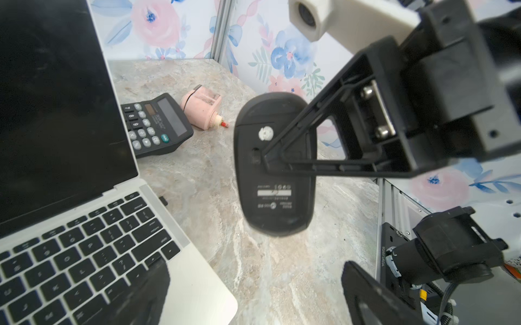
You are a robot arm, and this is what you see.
how far to the black mouse from gripper tips in each direction
I need it in cm.
Answer:
right 1.2 cm / up 1.2 cm / forward 4.1 cm
With 50 cm more along my pointing direction, would I still be short of the calculator? (yes/no)
Answer:
no
Which way to the calculator from the tool tip, left or right?
Answer:
left
